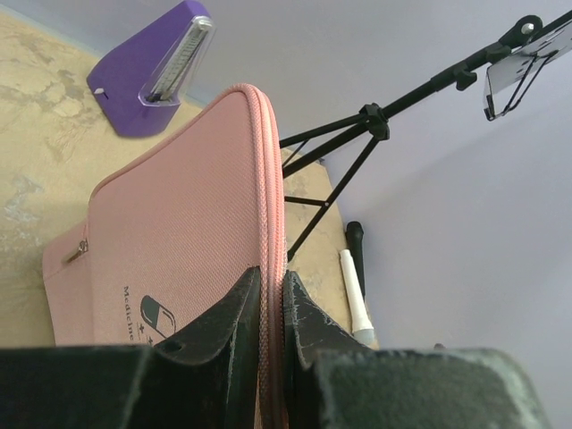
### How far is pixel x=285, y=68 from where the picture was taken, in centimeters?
72

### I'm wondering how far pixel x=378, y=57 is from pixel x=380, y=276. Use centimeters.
53

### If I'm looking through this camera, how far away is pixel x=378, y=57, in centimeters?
76

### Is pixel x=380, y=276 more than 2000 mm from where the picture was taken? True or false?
false

